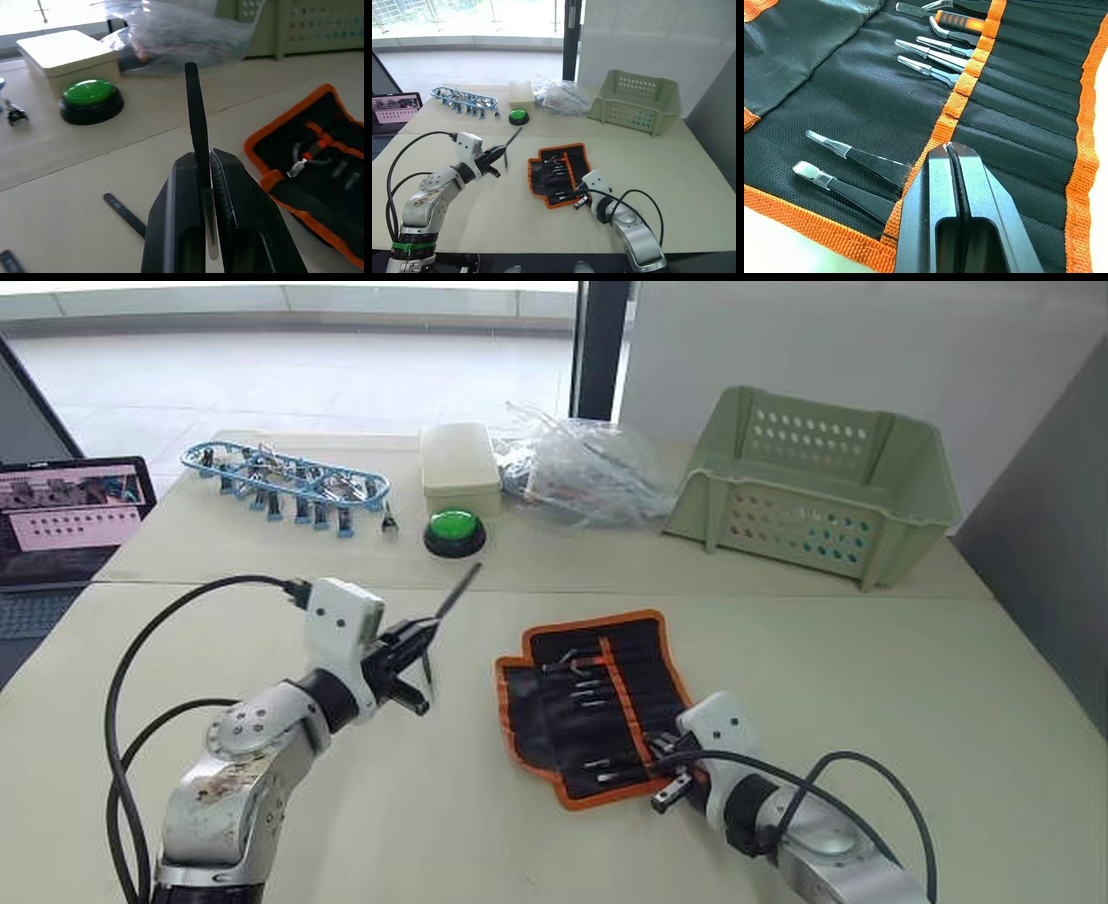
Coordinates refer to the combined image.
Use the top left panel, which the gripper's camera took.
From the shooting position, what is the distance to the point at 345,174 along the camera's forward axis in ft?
0.62

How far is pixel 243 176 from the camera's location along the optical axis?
2.77 inches

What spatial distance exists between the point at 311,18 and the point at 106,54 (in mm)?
315

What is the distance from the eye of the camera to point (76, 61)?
0.900 ft

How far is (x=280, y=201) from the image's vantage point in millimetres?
169

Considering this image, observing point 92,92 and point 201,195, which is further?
point 92,92

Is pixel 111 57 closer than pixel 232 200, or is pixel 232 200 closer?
pixel 232 200

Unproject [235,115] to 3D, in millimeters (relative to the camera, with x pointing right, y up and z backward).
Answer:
(65, 24, -270)

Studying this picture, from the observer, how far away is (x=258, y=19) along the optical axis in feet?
1.16

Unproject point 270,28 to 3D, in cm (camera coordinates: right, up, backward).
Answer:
(14.2, 17.3, -35.8)

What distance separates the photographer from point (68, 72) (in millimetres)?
275

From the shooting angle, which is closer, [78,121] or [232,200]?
[232,200]

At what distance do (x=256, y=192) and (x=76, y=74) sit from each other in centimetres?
28.1

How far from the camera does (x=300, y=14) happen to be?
33.8cm

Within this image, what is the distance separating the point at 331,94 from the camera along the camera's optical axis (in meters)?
0.24

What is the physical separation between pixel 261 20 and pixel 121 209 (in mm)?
346

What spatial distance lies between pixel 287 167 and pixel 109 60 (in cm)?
24.7
